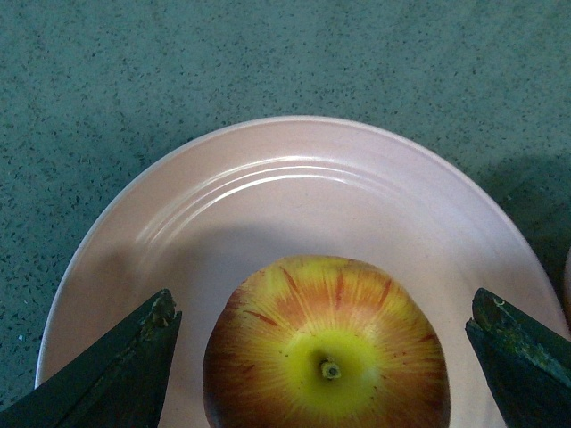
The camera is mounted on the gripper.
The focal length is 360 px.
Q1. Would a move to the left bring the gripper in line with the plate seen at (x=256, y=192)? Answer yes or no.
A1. Yes

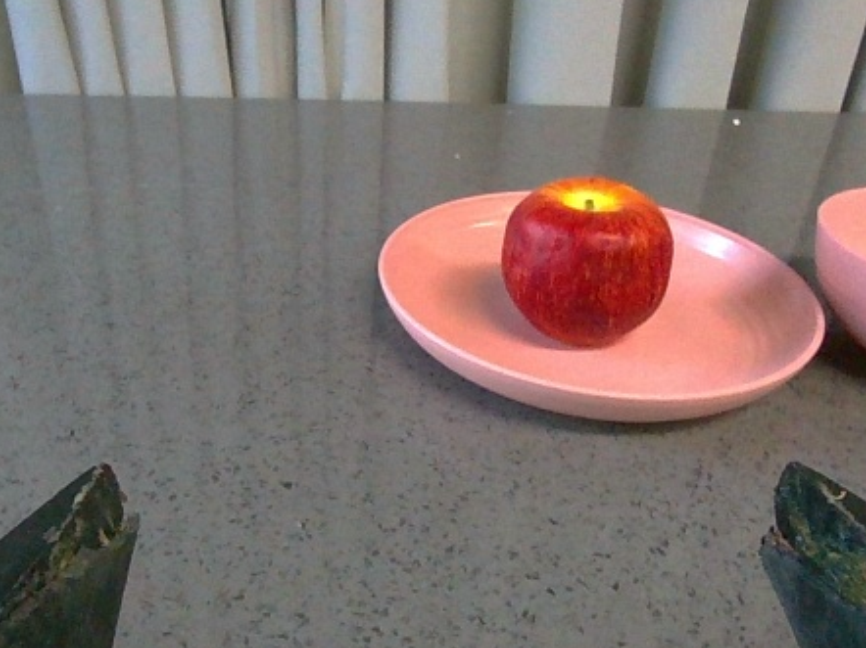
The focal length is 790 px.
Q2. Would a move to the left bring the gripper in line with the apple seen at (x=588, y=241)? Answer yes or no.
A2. No

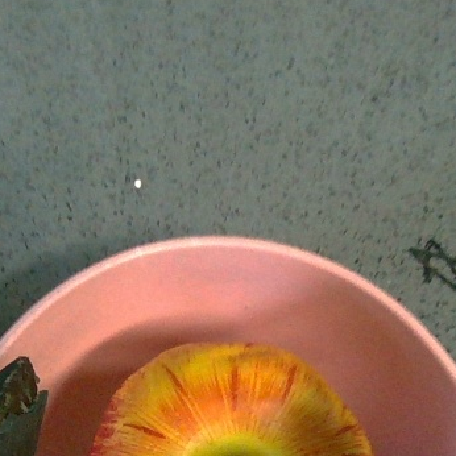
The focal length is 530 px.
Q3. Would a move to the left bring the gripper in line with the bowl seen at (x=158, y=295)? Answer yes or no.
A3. Yes

